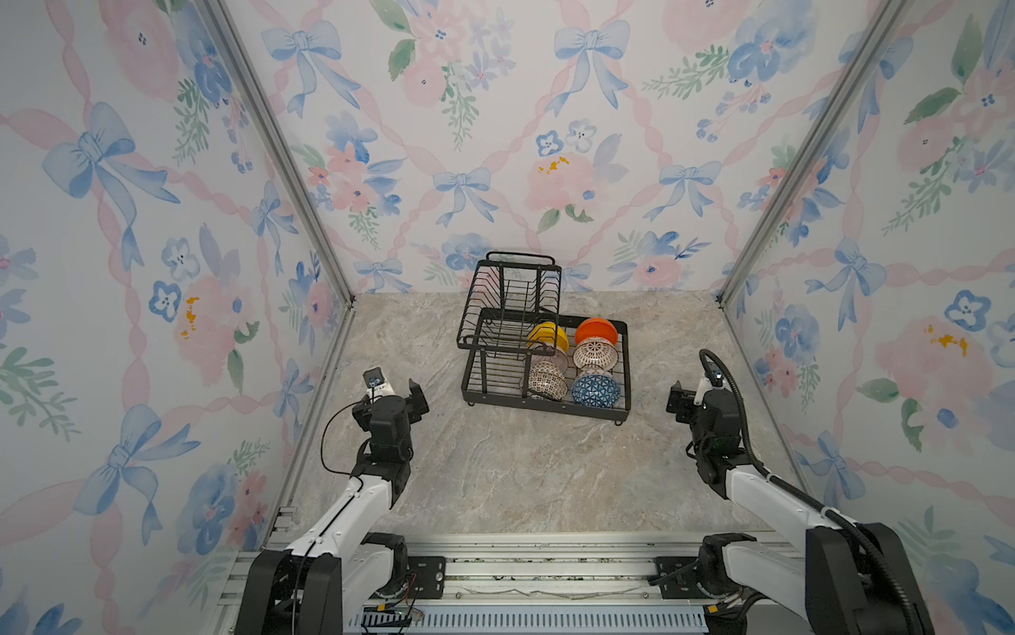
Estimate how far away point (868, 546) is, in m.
0.420
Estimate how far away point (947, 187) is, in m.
0.627
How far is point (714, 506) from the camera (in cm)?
84.5
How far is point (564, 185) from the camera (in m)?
0.995
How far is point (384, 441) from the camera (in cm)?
65.1
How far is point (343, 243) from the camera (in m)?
1.115
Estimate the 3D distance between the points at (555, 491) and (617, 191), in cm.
74.0
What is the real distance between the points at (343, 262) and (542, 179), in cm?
62.5
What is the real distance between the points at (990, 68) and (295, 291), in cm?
133.6
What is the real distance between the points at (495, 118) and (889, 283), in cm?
84.5
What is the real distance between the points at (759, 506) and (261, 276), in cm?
101.2
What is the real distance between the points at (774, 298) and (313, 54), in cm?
120.5
